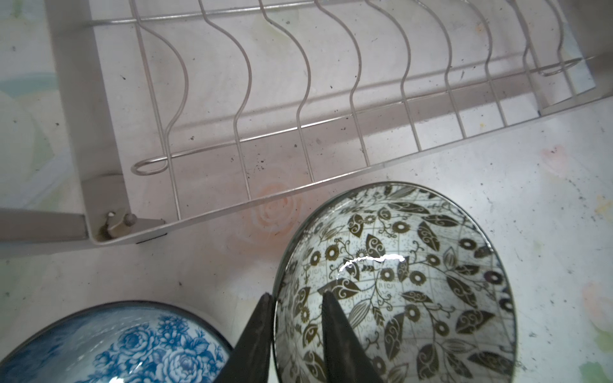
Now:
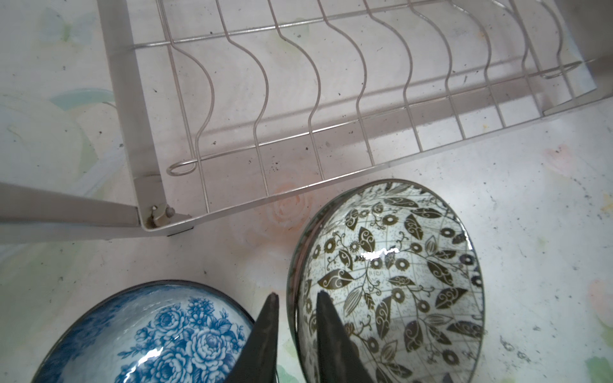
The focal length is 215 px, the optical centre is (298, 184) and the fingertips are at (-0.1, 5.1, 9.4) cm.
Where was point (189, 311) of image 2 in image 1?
[159, 330]
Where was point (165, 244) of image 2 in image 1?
[135, 252]
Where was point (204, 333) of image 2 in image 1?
[178, 354]
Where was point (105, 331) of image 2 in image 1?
[51, 361]
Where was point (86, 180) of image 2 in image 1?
[39, 179]
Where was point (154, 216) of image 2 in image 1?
[109, 225]
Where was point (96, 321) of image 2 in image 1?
[36, 353]
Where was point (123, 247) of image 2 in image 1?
[83, 257]
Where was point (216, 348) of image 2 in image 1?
[191, 371]
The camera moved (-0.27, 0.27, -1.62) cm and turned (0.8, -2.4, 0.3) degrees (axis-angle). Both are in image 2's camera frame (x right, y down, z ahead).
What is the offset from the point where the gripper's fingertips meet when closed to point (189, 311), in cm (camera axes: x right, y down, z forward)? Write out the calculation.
Match in image 1: (159, 330)
Lens distortion: small
With the camera's turn undone = (159, 330) rotated by (-0.8, 2.4, -0.3) degrees = (171, 331)
Parallax in y = 331 - 311 = 20 px
Pixels from centre = 331 - 184 = 147 px
Depth = (focal length * move down - pixels from centre * move ahead) / parallax = (215 * 0.27 - 147 * (-1.62)) / 20 = (58.05 - (-238.14)) / 20 = 296.19 / 20 = 14.8 cm
Right of the camera ≈ -7.5 cm
Down from the camera ≈ 8.2 cm
Offset = (right, down, depth) - fingertips = (-7.5, 8.2, 14.8) - (-0.1, 5.1, 9.4) = (-7.4, 3.1, 5.4) cm
Between the fingers? no
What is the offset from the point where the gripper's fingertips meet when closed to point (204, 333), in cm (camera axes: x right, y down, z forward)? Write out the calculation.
Match in image 1: (178, 354)
Lens distortion: small
With the camera's turn undone = (178, 354) rotated by (-0.8, 2.4, -0.3) degrees = (189, 356)
Parallax in y = 356 - 333 = 23 px
Pixels from centre = 356 - 184 = 172 px
Depth = (focal length * move down - pixels from centre * move ahead) / parallax = (215 * 0.27 - 172 * (-1.62)) / 23 = (58.05 - (-278.64)) / 23 = 336.69 / 23 = 14.6 cm
Right of the camera ≈ -6.4 cm
Down from the camera ≈ 9.4 cm
Offset = (right, down, depth) - fingertips = (-6.4, 9.4, 14.6) - (-0.1, 5.1, 9.4) = (-6.3, 4.3, 5.2) cm
Between the fingers? no
